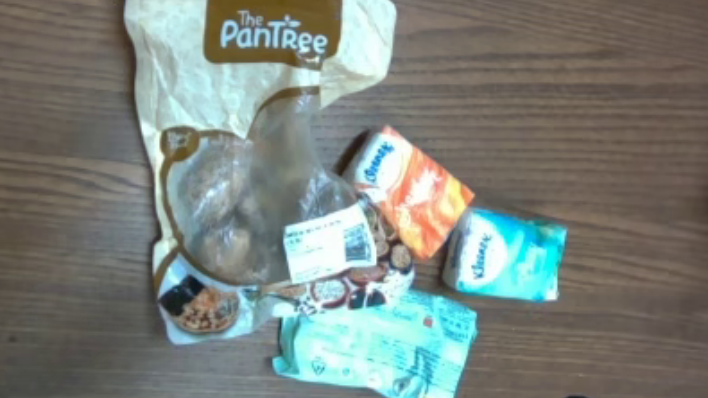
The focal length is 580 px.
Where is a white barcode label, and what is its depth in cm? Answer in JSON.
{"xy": [328, 242], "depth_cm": 30.9}
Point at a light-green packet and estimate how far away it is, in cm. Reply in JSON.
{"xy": [388, 348], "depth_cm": 34.5}
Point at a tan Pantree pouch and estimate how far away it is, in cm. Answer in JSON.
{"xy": [260, 27], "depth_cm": 28.7}
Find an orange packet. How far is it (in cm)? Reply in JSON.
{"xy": [400, 178], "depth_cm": 34.7}
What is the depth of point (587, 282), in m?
0.414
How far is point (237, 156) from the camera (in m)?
0.317
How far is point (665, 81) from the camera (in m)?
0.435
